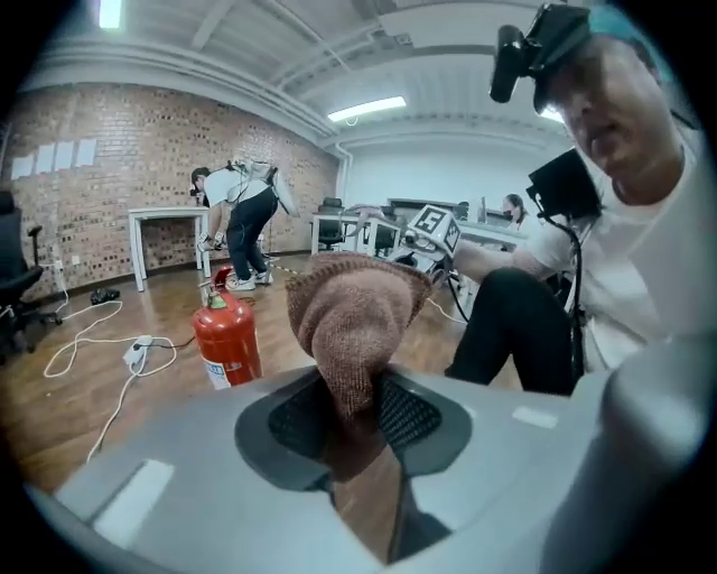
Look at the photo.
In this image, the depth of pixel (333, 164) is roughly 3.44 m.
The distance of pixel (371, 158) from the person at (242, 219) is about 3.10 m.
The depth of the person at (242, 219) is 1.16 m.
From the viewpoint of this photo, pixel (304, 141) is 2.69 m away.
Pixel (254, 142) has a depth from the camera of 2.01 m.
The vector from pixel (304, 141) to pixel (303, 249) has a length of 2.23 m.
